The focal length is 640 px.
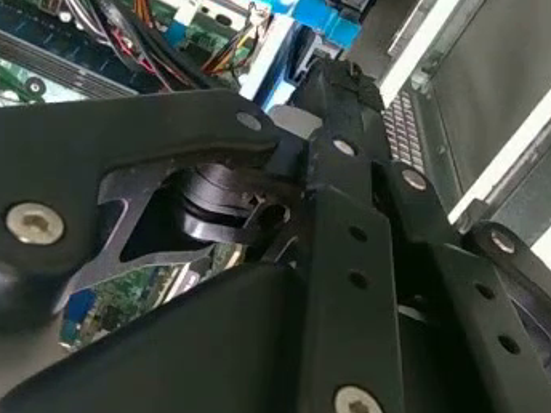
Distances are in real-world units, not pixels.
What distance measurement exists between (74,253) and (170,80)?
0.219 meters

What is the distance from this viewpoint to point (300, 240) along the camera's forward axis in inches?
3.60

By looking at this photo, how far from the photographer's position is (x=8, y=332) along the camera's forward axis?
0.070 m

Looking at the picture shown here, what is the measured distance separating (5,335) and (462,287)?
2.37 inches

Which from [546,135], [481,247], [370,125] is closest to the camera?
[481,247]

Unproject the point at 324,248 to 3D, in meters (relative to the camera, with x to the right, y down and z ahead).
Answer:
(0.006, 0.005, 0.085)

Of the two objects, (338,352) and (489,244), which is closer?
(338,352)

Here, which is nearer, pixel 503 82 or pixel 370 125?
pixel 370 125

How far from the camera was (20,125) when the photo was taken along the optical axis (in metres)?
0.083

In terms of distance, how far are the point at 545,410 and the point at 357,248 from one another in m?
0.030

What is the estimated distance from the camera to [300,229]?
0.095 metres

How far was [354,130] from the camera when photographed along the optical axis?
0.136 m

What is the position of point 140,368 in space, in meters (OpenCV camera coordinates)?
(-0.014, 0.016, 0.067)

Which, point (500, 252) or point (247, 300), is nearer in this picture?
point (247, 300)

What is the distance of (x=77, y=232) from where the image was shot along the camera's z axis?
0.074m

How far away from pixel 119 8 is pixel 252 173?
7.70 inches

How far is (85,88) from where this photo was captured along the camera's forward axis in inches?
13.99

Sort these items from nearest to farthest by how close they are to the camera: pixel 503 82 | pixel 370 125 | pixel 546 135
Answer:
pixel 370 125 < pixel 546 135 < pixel 503 82

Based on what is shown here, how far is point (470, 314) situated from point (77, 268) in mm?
51

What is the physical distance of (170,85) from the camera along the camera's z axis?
0.280 metres

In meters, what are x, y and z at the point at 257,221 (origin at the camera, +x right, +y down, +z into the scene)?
(-0.003, 0.002, 0.113)

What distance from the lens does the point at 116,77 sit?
0.337m
